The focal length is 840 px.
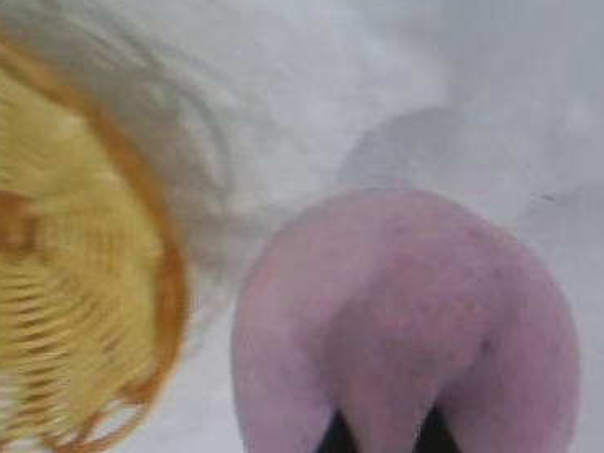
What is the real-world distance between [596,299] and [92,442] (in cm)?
12.2

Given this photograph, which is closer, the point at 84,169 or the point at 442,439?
the point at 442,439

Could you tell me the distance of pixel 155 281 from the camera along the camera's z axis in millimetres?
192

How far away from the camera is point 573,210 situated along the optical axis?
19.1cm

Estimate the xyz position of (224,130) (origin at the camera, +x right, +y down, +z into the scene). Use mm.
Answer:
(-19, -23, 207)

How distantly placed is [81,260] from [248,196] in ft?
0.145

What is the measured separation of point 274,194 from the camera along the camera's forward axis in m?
0.208

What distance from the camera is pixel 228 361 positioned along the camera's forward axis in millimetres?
224

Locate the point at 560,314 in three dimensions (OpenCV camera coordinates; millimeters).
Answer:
(62, 21, 198)

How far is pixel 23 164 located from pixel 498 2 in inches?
4.61

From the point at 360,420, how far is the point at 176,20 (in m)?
0.123

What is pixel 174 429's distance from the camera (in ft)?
0.765

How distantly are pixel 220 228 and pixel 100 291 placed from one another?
0.033 m

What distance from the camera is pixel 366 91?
196 mm

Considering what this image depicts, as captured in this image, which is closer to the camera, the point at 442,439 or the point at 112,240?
the point at 442,439

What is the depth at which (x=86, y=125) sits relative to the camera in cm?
17.9

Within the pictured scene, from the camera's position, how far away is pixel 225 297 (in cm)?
21.9

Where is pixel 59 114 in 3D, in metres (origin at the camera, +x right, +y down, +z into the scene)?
(-0.051, -0.024, 0.189)

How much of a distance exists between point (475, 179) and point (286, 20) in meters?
0.057

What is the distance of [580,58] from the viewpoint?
7.21 inches
